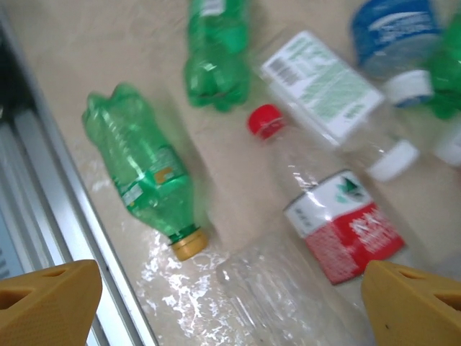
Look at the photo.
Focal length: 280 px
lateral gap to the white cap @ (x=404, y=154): right 13.7 cm
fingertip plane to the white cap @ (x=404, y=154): 13.8 cm
